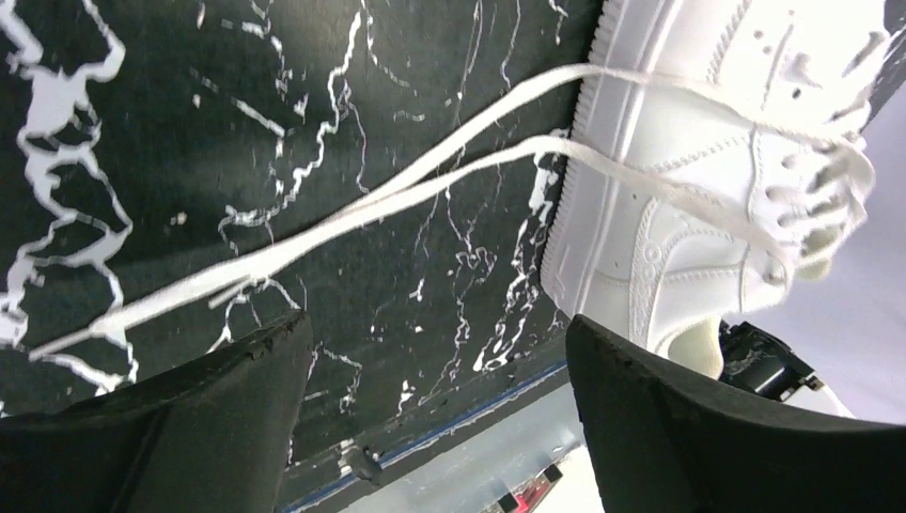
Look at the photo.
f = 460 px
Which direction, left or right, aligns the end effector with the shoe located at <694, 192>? Right
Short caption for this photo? Gripper above a white sneaker's loose laces
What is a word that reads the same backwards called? A palindrome
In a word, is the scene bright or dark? Bright
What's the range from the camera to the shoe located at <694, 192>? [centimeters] 19.5 cm
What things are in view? White shoe, laces, black marbled surface, gripper fingers, clear plastic container
